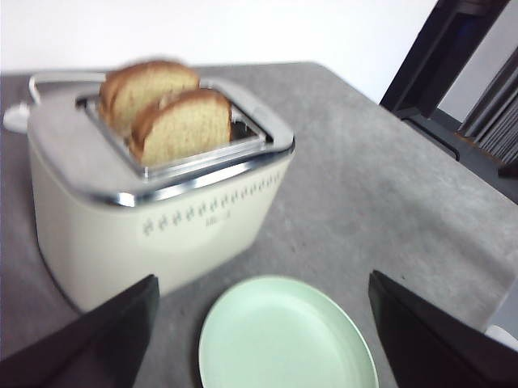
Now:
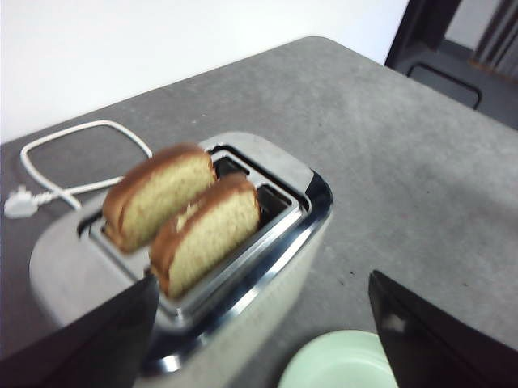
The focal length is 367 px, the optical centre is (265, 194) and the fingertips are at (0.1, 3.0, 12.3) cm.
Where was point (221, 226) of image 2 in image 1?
[195, 126]
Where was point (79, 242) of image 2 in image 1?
[76, 110]
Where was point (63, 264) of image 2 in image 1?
[58, 119]
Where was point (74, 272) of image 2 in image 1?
[66, 124]
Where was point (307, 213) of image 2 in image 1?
[270, 149]
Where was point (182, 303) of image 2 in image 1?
[150, 166]
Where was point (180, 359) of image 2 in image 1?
[136, 199]
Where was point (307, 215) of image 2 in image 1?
[270, 151]
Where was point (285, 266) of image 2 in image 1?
[242, 175]
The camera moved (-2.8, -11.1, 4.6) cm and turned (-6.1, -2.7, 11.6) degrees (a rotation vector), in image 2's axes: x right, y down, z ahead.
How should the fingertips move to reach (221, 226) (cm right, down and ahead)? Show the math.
Match in image 1: (195, 126)
Lens distortion: small
Corrected for the turn = (195, 126) rotated by (6.1, 2.7, -11.6) degrees = (195, 100)
Parallax in y = 100 − 226 = -126 px
Pixels from centre = 100 − 194 = -94 px
Depth = (focal length × move down − pixels from centre × move ahead) ÷ parallax = (367 × (-11.1) − (-94) × 4.6) ÷ (-126) = (-4073.7 − (-432.4)) ÷ (-126) = -3641.3 ÷ (-126) = 28.9 cm
Right of the camera = (x − centre x) × depth ÷ focal length = (221 − 265) × 28.9 ÷ 367 = -3.5 cm
Down from the camera = (y − centre y) × depth ÷ focal length = (226 − 194) × 28.9 ÷ 367 = 2.5 cm
Offset = (right, down, depth) − fingertips = (-3.5, 2.5, 28.9) − (0.1, 3.0, 12.3) = (-3.6, -0.5, 16.6) cm
Would the fingertips close on that exact spot? no
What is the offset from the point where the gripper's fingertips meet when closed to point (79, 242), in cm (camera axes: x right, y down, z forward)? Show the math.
Match in image 1: (76, 110)
Lens distortion: small
Corrected for the turn = (76, 110) rotated by (6.1, 2.7, -11.6) degrees = (76, 109)
Parallax in y = 109 − 242 = -133 px
Pixels from centre = 109 − 194 = -85 px
Depth = (focal length × move down − pixels from centre × move ahead) ÷ parallax = (367 × (-11.1) − (-85) × 4.6) ÷ (-133) = (-4073.7 − (-391)) ÷ (-133) = -3682.7 ÷ (-133) = 27.7 cm
Right of the camera = (x − centre x) × depth ÷ focal length = (79 − 265) × 27.7 ÷ 367 = -14.0 cm
Down from the camera = (y − centre y) × depth ÷ focal length = (242 − 194) × 27.7 ÷ 367 = 3.6 cm
Offset = (right, down, depth) − fingertips = (-14.0, 3.6, 27.7) − (0.1, 3.0, 12.3) = (-14.1, 0.6, 15.4) cm
Would the fingertips close on that exact spot? no
